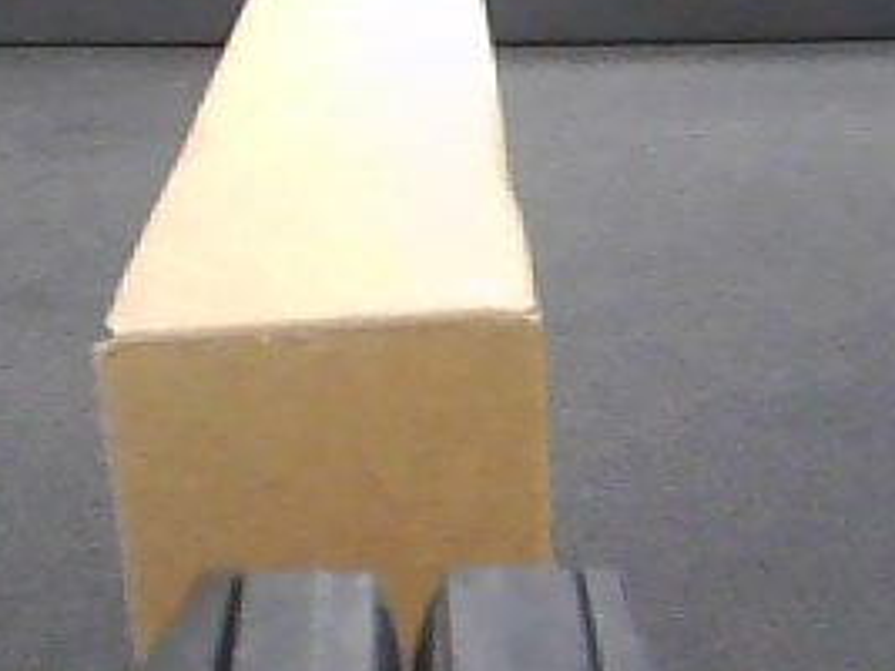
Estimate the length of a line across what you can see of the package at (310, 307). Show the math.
True size: about 5.3 cm
Edges: (105, 320), (533, 295)
Size in the image = sqrt((533 - 105)^2 + (320 - 295)^2) = 429 px
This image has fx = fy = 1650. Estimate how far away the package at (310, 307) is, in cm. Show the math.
Depth = focal length * true size / size in the image = 1650 * 5.3 / 429 = 20.4 cm
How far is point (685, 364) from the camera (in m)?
0.541
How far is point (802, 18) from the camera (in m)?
0.938
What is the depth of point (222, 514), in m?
0.208
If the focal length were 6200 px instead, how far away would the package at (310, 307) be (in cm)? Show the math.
Depth = focal length * true size / size in the image = 6200 * 5.3 / 429 = 76.6 cm
